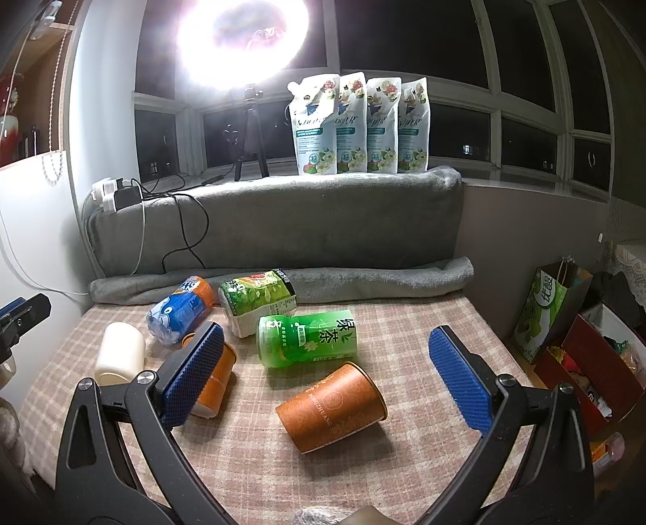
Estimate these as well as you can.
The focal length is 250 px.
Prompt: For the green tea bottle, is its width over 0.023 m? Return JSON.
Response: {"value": true}

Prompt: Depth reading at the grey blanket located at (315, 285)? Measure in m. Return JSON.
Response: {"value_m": 0.404}

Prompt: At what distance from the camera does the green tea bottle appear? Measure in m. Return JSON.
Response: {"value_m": 0.273}

